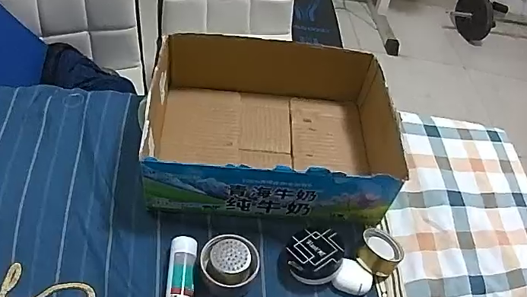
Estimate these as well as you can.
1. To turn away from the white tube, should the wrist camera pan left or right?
right
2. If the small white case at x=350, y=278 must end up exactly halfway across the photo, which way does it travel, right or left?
left
